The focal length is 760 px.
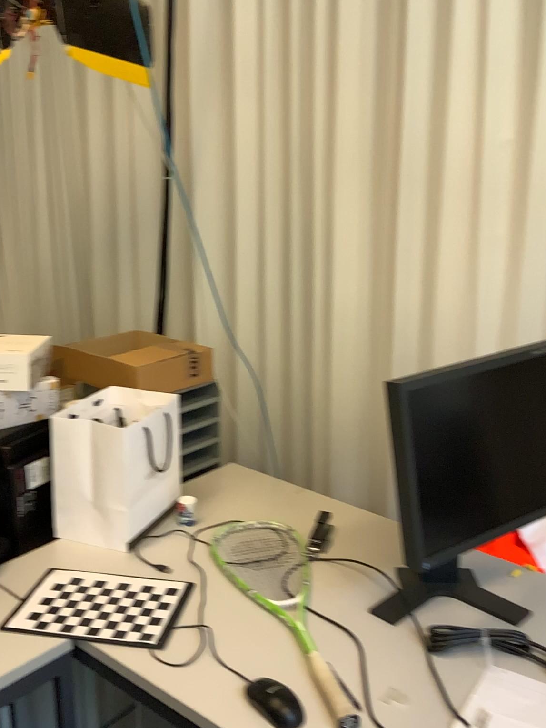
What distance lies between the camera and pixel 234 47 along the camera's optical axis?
2225 millimetres

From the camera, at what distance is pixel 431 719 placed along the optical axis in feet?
4.11

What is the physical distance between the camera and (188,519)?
1911 millimetres

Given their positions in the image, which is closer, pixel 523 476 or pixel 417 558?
pixel 417 558

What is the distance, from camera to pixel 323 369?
2255mm

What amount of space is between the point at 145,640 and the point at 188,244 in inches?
52.4

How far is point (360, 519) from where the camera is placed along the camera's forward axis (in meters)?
1.91

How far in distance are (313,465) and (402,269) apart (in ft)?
2.32

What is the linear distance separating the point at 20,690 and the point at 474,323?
1327 millimetres

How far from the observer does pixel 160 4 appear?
2347 mm

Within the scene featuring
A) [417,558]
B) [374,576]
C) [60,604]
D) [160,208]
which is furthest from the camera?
[160,208]

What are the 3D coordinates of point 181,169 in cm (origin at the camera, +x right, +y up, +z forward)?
(-29, 63, 241)

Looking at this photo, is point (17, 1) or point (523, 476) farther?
point (17, 1)

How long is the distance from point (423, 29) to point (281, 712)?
61.0 inches

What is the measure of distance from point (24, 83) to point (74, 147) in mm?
381

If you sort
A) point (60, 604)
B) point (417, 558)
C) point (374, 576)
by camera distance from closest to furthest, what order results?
point (417, 558) → point (60, 604) → point (374, 576)

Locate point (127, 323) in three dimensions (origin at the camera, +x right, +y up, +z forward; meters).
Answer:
(-0.52, 0.15, 2.74)

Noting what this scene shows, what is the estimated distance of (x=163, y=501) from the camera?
6.15ft

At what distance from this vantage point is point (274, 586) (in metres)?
1.62

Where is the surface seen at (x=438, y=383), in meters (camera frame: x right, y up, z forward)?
(0.31, -0.04, 1.42)

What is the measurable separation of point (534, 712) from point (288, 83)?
1654mm

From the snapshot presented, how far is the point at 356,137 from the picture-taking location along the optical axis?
2.02 m

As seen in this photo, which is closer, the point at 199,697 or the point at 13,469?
the point at 199,697
